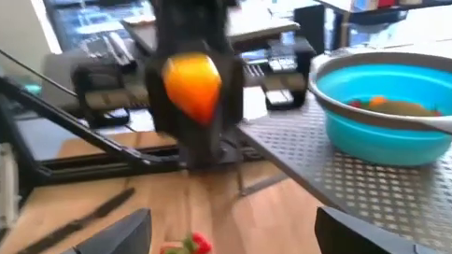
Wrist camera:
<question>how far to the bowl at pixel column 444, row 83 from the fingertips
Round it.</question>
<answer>41 cm.</answer>
